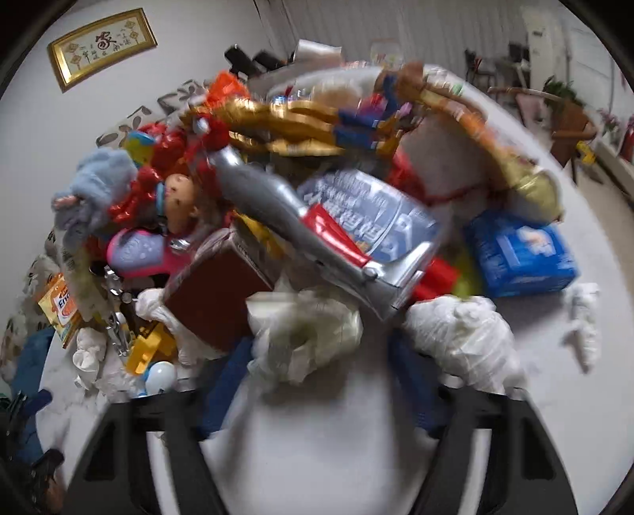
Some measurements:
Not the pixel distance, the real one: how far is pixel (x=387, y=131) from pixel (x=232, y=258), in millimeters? 124 millimeters
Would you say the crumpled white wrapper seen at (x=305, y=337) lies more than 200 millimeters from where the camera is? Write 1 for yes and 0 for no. 0
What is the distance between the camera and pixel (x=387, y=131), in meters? 0.135 meters
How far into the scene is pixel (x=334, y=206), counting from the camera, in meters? 0.118 meters
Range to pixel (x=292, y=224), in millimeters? 93 millimeters
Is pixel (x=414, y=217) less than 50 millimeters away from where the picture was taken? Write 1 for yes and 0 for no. 0
